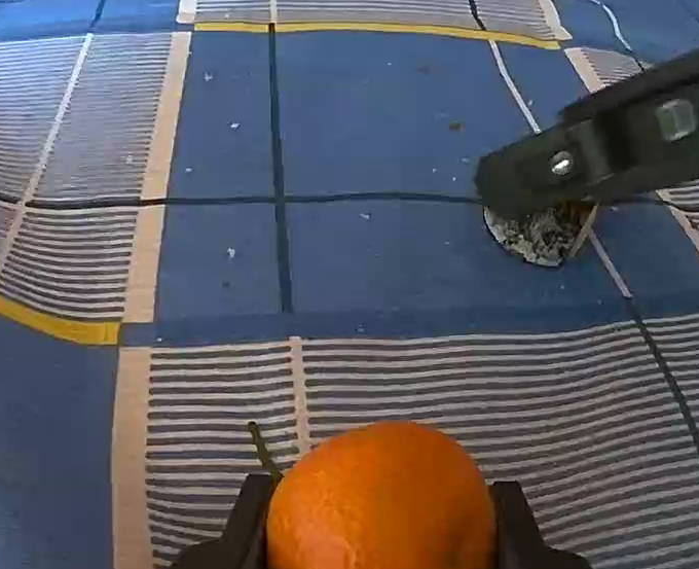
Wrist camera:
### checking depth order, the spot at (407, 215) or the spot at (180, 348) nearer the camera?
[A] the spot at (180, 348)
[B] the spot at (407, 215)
A

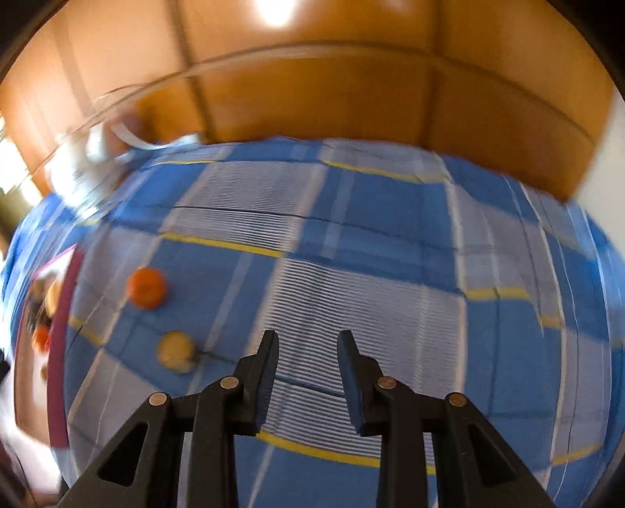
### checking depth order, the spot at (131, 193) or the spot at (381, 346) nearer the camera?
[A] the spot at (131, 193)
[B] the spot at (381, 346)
B

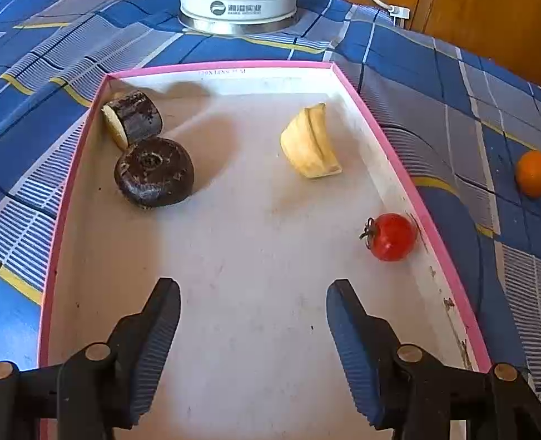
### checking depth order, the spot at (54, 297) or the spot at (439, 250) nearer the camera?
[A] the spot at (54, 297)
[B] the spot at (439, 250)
A

